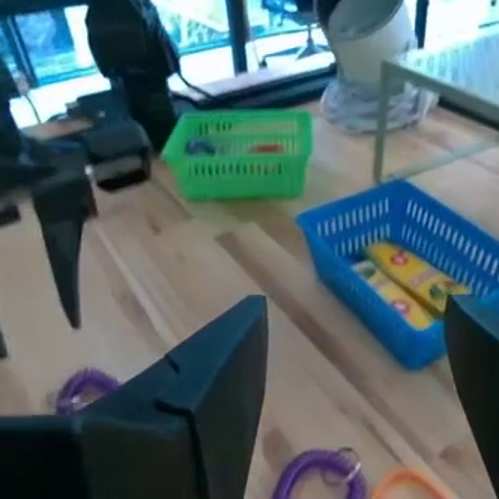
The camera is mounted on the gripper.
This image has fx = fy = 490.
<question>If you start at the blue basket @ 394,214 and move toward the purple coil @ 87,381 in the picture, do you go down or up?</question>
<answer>down</answer>
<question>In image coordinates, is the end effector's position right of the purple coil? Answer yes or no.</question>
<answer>yes</answer>
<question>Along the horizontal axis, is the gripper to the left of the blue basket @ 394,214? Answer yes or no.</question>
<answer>yes</answer>
